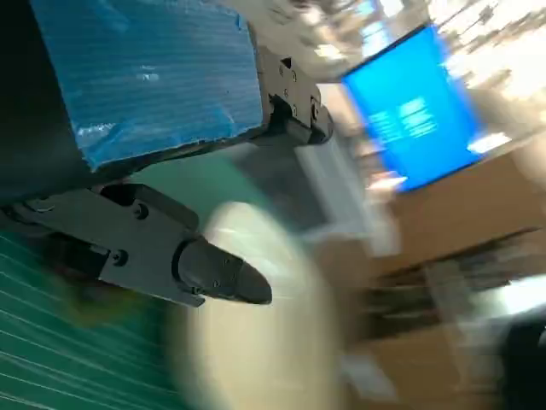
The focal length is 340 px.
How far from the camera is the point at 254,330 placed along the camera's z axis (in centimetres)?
40.4

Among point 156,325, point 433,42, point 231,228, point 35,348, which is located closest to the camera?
point 35,348

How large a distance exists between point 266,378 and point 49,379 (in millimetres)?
247

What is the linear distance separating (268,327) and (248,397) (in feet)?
0.336

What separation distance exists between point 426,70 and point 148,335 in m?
1.244

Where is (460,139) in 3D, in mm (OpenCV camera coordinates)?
(695, -249, 1225)

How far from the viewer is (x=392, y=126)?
50.13 inches

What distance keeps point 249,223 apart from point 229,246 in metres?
0.037

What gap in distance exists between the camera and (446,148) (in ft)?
4.099

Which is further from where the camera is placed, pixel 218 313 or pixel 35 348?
pixel 218 313

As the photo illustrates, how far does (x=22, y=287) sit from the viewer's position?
0.654 ft

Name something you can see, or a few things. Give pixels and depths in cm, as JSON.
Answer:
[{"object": "bright blue screen", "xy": [418, 106], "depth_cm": 121.7}, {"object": "mat", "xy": [51, 360], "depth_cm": 19.8}, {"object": "plate", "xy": [257, 325], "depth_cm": 41.4}]

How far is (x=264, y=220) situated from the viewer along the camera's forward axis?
42.3 cm

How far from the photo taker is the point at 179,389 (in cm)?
27.2

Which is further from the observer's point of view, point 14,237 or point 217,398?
point 217,398

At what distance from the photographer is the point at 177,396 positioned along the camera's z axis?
0.882 feet

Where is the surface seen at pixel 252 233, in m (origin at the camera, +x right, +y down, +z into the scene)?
(-0.024, 0.033, 0.425)

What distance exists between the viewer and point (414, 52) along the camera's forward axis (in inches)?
45.25
